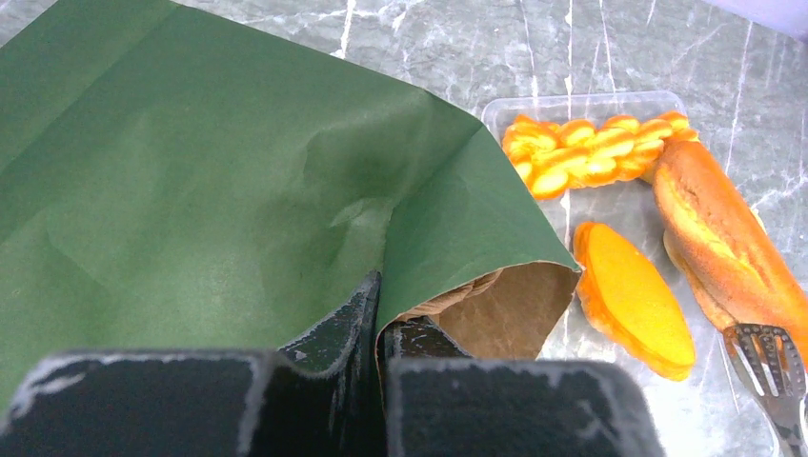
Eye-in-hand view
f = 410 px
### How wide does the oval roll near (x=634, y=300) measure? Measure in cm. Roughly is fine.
Roughly 7 cm.

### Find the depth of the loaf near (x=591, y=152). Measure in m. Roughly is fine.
Looks like 0.36 m.

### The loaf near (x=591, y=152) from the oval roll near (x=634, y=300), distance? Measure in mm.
It's about 131 mm.

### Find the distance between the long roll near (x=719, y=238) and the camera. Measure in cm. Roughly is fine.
33 cm or so.

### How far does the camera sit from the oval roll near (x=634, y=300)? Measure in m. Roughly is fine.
Roughly 0.32 m from the viewpoint.

